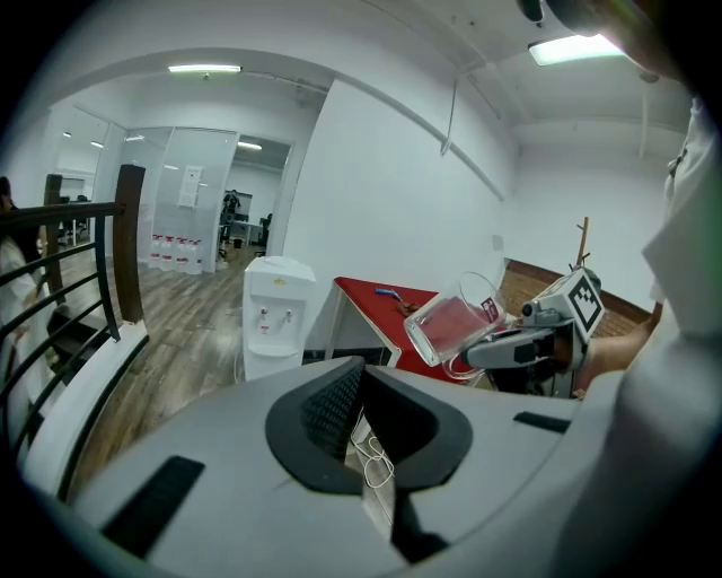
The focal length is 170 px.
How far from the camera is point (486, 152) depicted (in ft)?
4.258

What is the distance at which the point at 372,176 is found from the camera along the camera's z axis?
3.449 feet

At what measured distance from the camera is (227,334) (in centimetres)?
124.6

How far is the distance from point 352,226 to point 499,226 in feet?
6.299

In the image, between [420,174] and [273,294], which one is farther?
[420,174]

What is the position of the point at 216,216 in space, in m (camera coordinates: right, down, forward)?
(-2.264, -1.113, 2.057)

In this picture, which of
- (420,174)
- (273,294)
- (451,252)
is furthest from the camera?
(451,252)

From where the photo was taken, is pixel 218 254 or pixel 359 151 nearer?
pixel 359 151

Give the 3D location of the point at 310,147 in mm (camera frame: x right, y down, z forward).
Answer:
(-316, -872, 859)

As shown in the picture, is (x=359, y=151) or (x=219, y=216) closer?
(x=359, y=151)

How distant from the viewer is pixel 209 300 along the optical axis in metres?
1.586

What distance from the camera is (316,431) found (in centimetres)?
6.8

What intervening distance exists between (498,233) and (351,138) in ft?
6.513

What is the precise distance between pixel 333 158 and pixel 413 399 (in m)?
1.244

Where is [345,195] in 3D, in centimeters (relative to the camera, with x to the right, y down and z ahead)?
(-10.5, -60.3, 103.6)

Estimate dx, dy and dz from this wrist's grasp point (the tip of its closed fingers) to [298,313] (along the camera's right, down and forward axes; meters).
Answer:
(-0.293, 0.062, 0.625)

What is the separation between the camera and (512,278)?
184.0 cm

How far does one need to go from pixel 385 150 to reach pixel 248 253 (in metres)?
4.227

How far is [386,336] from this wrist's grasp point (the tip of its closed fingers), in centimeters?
53.2

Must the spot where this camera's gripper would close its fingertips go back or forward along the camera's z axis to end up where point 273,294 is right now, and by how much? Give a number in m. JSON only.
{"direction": "forward", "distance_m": 0.544}

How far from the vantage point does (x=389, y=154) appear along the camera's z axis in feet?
3.396

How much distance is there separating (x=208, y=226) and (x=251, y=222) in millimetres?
2867

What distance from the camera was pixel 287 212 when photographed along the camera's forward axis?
8.095 feet

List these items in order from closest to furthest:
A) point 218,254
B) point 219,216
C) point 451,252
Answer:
point 451,252 < point 219,216 < point 218,254

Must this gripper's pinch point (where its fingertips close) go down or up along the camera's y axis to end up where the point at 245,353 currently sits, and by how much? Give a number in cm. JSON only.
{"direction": "down", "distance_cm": 26.6}

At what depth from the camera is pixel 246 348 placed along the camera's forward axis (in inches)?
27.27

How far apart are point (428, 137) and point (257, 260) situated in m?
1.559
